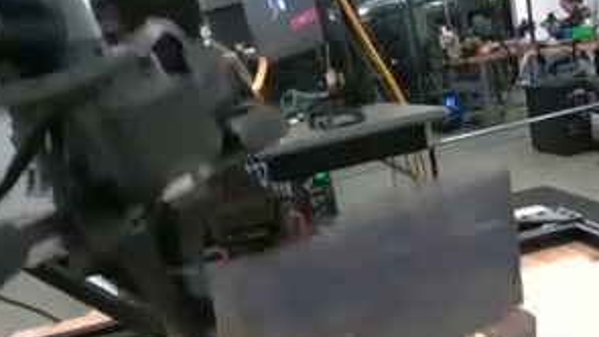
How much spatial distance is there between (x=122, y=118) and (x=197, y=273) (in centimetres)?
8.6

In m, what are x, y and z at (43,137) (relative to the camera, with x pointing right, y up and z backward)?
(-0.116, 0.014, -0.303)

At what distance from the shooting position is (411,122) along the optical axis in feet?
3.690

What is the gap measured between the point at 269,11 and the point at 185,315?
1052 millimetres

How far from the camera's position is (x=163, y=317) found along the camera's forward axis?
317mm

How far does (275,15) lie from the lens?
126.8 cm

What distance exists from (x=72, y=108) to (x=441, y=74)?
453.9cm

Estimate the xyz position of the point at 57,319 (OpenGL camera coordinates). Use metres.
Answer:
(-0.318, -0.200, -0.852)

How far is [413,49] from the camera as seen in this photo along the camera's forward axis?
181.48 inches

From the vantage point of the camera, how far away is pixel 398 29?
180.38 inches

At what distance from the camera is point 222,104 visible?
0.303 m

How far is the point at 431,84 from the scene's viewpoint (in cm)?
464.3

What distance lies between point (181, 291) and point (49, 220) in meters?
0.069

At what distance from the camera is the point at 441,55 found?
465.4 cm

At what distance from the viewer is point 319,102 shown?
1439 millimetres

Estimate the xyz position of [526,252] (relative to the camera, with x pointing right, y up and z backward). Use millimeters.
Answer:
(267, -99, -760)

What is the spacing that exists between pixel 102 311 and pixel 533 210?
0.561 metres

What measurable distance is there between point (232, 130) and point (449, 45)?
454.5 cm
